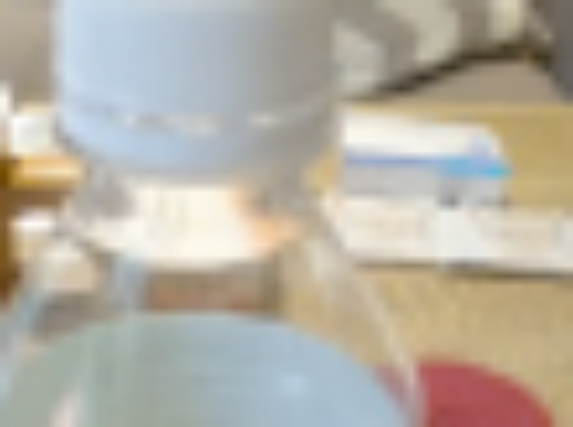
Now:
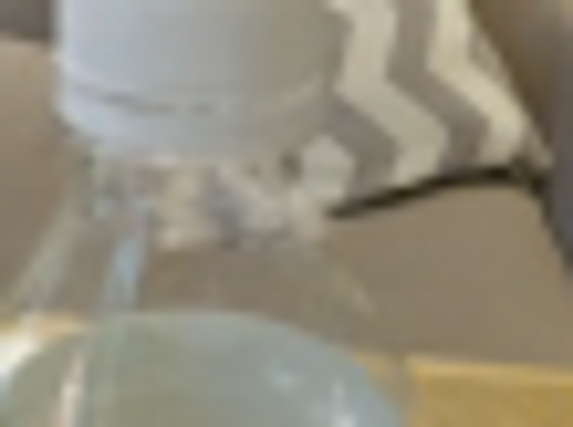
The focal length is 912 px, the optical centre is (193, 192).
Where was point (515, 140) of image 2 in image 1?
[518, 20]
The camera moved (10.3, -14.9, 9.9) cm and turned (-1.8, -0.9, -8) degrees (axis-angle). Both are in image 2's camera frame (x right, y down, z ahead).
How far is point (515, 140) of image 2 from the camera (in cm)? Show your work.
Match in image 1: (518, 20)
Lens distortion: too large to triangulate
Estimated depth ≈ 110.5 cm
